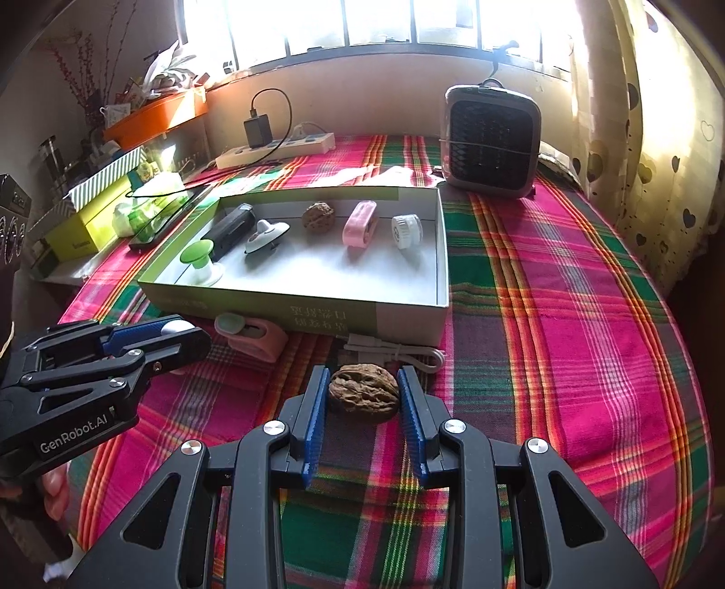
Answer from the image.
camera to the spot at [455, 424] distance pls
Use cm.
8
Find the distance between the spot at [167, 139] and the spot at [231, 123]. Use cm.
18
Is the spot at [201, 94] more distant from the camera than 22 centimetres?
Yes
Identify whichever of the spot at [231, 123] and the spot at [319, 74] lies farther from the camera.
spot at [231, 123]
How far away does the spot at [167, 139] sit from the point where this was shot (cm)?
43
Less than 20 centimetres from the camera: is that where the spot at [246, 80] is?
No
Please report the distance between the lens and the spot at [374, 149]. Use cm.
45
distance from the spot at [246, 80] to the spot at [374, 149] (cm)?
38
